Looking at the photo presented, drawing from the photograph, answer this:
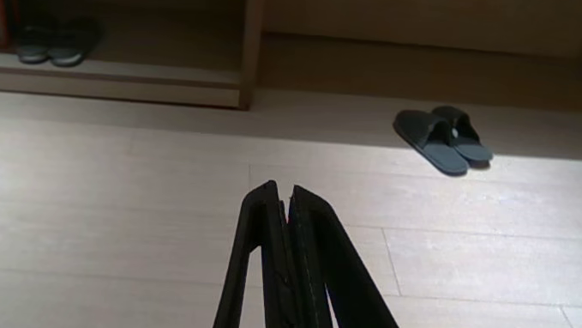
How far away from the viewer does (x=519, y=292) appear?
1101mm

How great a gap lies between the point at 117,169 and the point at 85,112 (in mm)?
265

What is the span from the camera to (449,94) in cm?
176.7

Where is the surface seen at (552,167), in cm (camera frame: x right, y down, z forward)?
(67.4, 1.2, 150.2)

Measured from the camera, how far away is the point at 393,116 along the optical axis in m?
1.61

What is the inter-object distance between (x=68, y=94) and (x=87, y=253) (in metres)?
0.61

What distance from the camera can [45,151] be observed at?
49.69 inches

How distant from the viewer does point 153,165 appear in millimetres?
1276

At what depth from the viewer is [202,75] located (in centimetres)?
151.3

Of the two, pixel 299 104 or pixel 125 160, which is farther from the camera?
pixel 299 104

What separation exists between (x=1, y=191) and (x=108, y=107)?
1.341ft

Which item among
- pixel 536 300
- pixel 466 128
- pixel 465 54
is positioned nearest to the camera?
pixel 536 300

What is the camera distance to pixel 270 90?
1.64 metres

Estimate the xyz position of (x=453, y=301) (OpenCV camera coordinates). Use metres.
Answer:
(0.307, 0.261, 1.056)

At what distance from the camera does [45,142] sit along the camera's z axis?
1.29 metres

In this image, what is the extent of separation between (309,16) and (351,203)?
35.97 inches

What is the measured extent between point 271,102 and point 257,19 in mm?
261

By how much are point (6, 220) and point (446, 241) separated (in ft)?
2.99

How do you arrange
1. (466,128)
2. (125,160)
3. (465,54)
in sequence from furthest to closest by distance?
(465,54), (466,128), (125,160)

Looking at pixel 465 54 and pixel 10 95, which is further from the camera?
pixel 465 54

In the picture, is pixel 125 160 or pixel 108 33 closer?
pixel 125 160

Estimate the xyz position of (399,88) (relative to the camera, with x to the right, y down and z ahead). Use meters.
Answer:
(0.326, -0.224, 1.750)

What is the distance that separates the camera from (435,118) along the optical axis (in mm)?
1493
